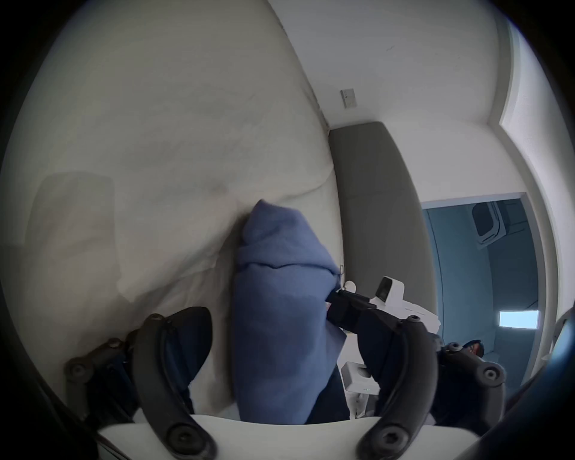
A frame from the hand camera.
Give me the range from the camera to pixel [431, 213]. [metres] The camera is 4.124 meters from pixel [431, 213].
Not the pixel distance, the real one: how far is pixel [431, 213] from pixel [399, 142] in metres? I get 4.768 meters.
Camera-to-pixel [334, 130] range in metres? It's about 1.257 meters away.
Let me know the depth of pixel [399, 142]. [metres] Pixel [399, 142] sits about 1.041 meters away.
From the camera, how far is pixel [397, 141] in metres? Around 1.050 meters.
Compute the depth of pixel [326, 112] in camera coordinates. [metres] 1.161 meters, roughly.
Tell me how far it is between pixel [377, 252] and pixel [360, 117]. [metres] About 1.137 meters apart.
